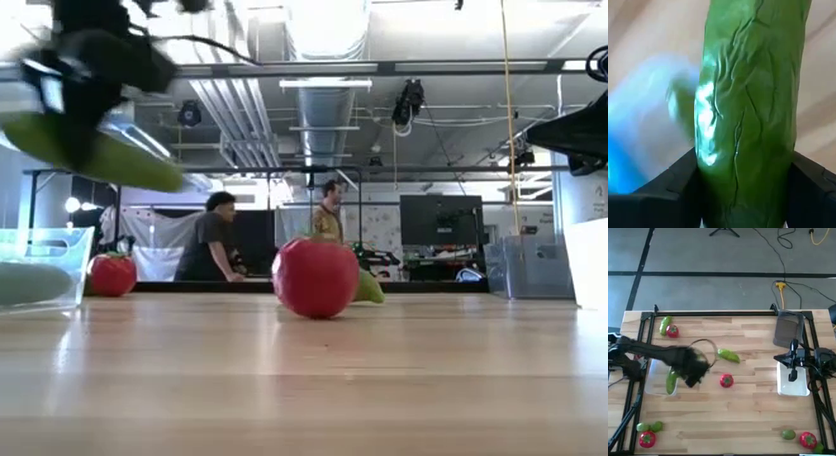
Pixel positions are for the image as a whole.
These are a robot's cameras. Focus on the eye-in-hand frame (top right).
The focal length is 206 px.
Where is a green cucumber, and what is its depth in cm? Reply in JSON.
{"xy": [748, 108], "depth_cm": 6.7}
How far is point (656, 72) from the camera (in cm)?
25.0
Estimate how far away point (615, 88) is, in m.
0.272
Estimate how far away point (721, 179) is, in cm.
7.0
